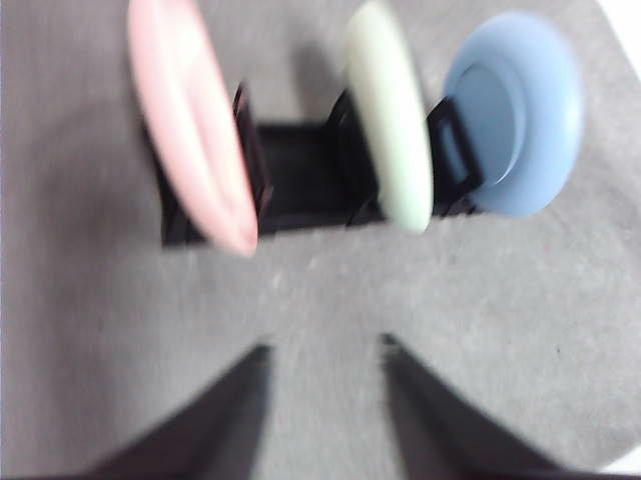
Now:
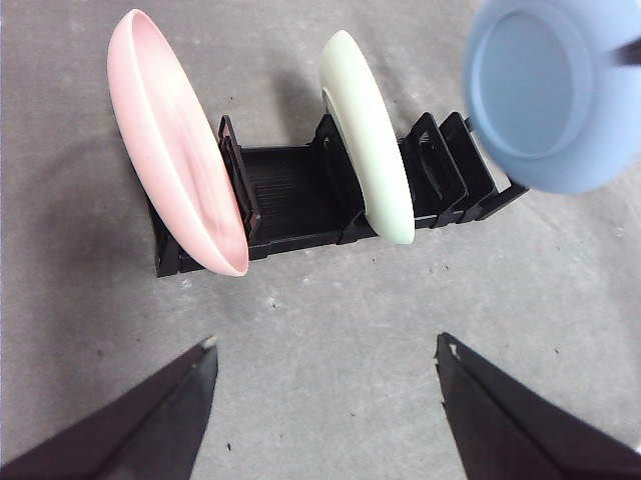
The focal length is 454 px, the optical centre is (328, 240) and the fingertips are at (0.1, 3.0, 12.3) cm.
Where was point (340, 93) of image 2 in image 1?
[366, 68]
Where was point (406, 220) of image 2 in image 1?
[423, 205]
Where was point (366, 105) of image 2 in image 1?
[393, 81]
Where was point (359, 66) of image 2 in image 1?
[386, 42]
